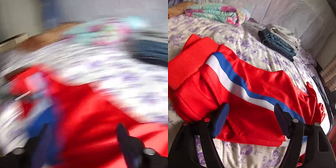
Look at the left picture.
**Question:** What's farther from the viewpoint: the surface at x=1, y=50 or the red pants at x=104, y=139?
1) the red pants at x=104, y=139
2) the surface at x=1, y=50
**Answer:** 2)

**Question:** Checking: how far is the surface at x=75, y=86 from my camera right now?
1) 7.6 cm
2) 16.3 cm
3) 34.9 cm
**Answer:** 3)

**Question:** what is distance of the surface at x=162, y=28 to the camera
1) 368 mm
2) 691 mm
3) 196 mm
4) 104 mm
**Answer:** 1)

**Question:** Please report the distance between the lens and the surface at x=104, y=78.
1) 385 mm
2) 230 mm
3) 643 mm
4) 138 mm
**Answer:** 1)

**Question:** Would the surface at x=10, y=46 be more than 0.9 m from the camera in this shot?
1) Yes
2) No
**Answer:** 1)

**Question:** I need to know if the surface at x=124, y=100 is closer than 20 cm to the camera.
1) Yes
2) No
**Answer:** 2)

